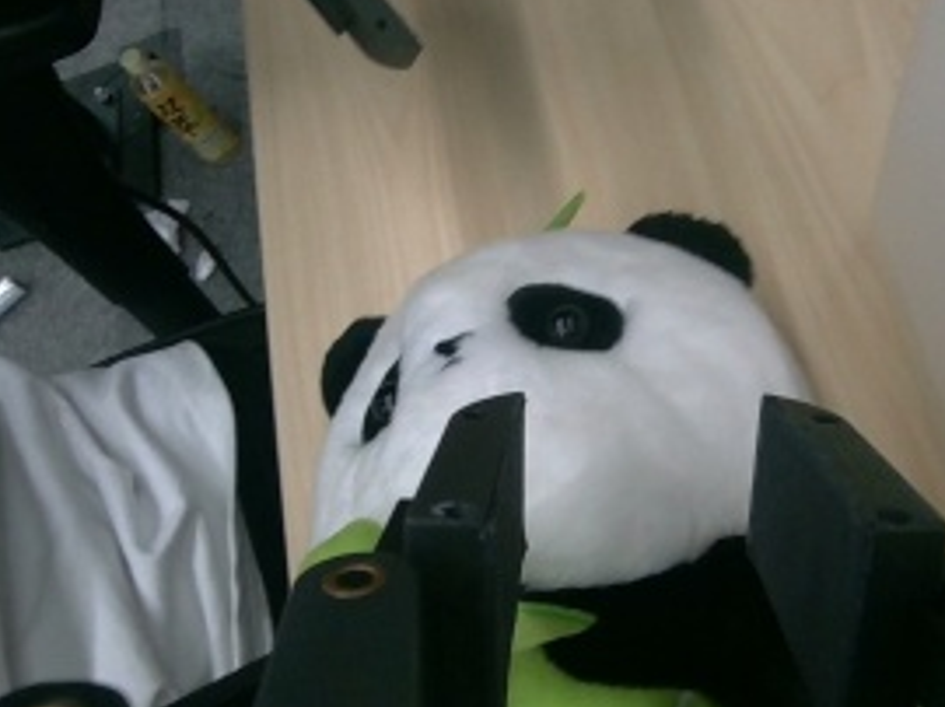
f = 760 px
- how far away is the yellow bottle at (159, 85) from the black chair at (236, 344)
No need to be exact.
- 86 centimeters.
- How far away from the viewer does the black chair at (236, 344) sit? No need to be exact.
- 45 centimeters.
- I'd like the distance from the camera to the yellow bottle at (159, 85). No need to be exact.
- 108 centimeters.
